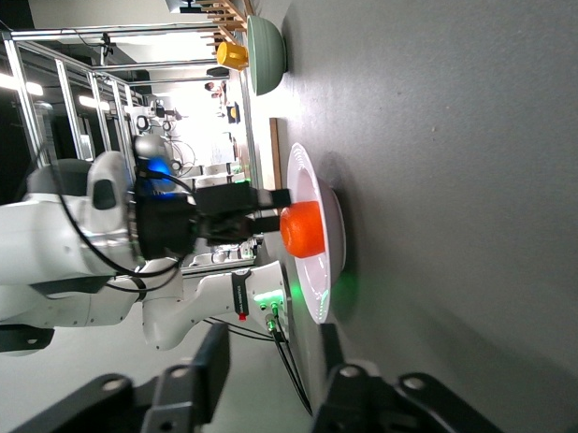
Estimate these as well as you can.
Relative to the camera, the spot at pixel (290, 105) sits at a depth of 0.624 metres.
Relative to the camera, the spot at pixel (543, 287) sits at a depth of 0.146 metres.
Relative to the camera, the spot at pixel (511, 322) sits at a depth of 0.165 metres.
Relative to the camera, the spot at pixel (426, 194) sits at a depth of 0.222 metres.
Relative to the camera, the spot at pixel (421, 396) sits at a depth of 0.102 metres.
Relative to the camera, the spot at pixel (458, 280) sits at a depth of 0.201 metres.
